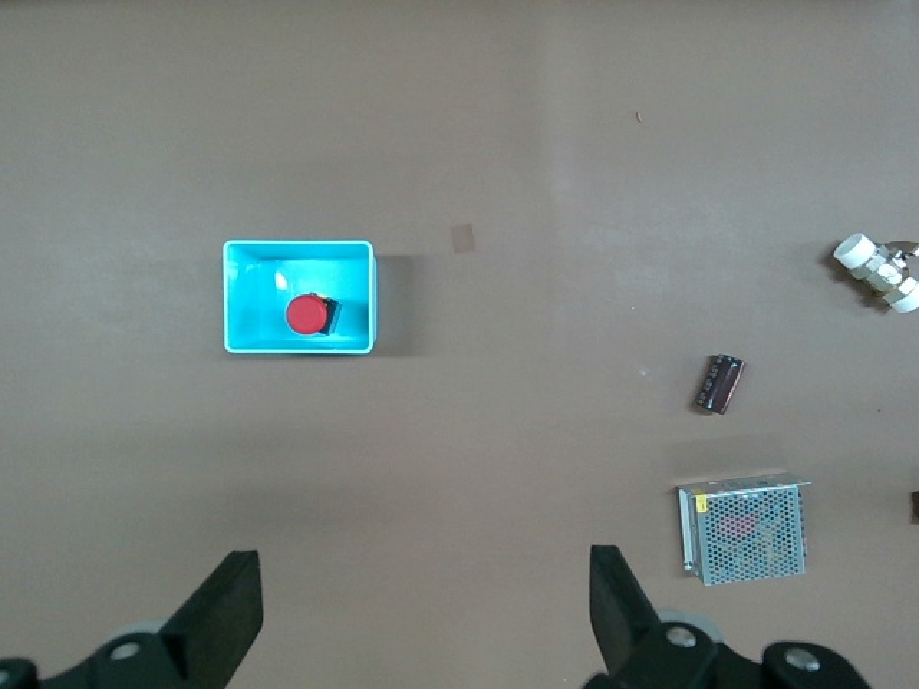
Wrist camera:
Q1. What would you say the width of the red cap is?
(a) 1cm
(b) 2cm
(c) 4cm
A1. c

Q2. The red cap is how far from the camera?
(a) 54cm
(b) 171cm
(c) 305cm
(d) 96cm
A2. a

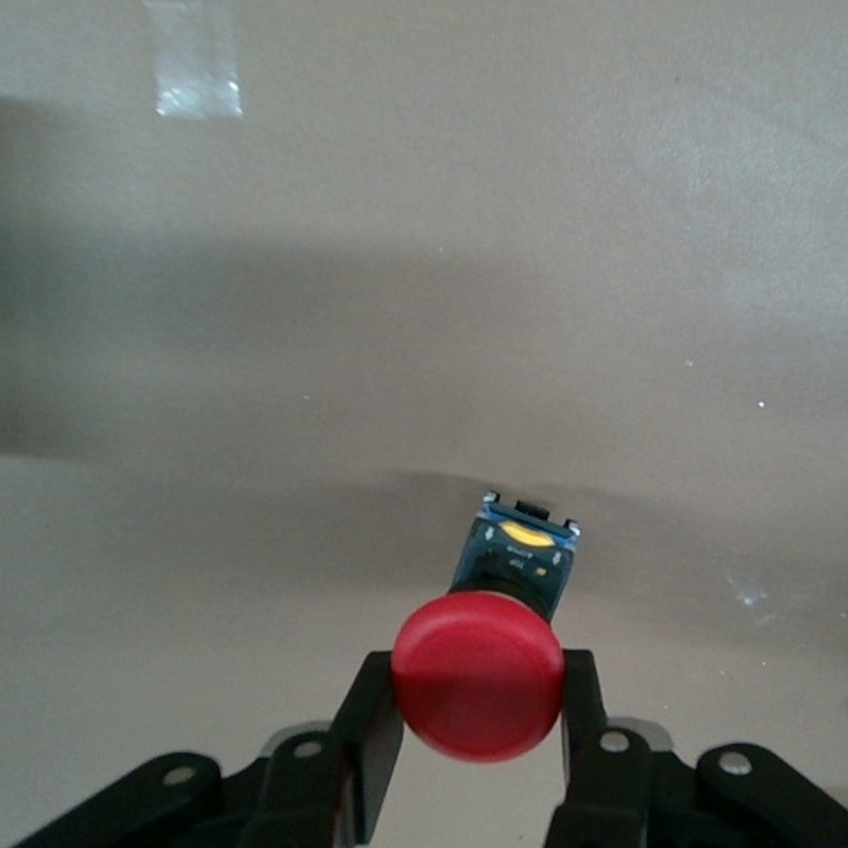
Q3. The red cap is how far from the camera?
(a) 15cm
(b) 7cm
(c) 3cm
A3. a

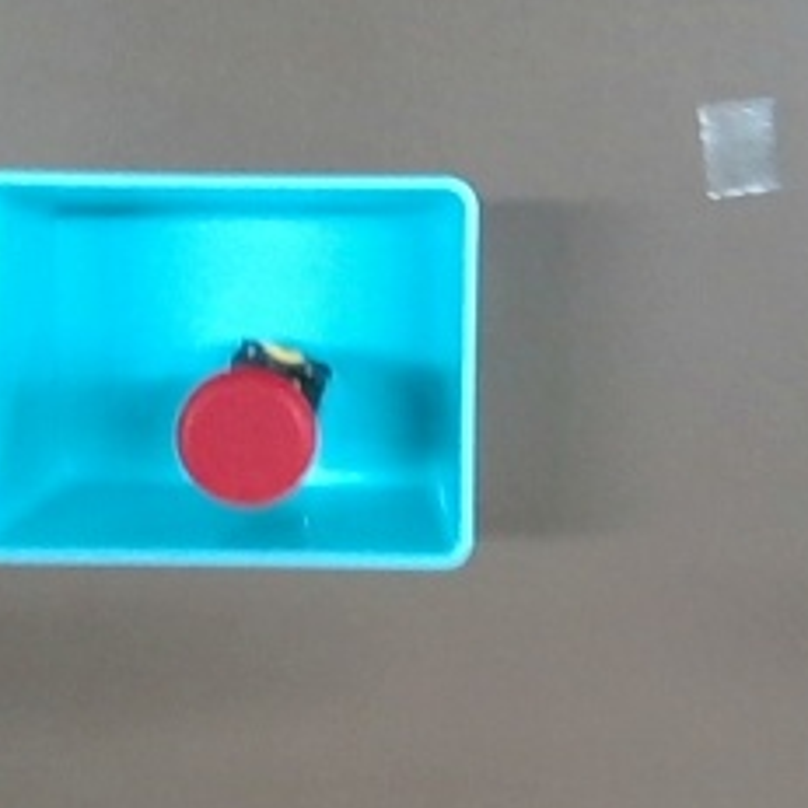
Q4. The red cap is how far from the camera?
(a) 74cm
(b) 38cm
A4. b

